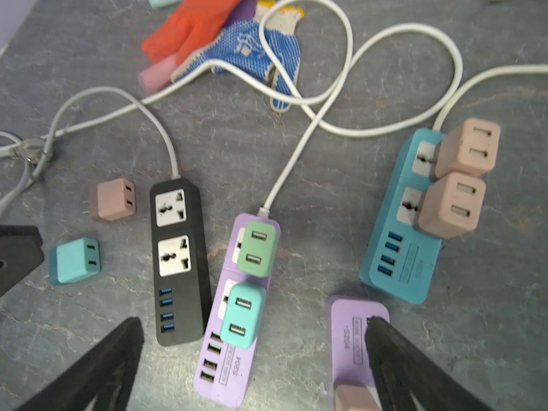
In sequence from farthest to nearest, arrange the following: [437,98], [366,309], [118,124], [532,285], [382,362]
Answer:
1. [118,124]
2. [437,98]
3. [532,285]
4. [366,309]
5. [382,362]

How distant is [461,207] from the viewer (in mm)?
190

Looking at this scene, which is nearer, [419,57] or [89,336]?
[89,336]

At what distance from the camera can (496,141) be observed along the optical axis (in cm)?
20.1

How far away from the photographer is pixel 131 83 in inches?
13.23

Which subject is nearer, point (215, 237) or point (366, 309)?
point (366, 309)

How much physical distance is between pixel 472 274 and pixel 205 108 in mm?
349

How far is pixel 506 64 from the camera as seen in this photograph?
11.87 inches

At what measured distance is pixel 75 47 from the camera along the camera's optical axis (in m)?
0.36

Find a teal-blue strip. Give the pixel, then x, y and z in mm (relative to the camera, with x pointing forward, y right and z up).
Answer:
(401,271), at (226, 112, -55)

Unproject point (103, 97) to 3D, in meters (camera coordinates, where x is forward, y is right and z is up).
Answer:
(0.335, -0.263, 0.156)

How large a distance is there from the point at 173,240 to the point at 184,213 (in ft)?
0.09

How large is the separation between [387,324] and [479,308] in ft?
0.72

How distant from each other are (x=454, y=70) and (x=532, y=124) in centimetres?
9.7

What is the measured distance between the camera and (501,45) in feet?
1.01

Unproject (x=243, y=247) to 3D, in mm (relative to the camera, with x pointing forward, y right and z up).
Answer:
(194, -26, -32)

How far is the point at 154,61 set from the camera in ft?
1.02

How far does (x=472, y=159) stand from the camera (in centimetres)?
19.9
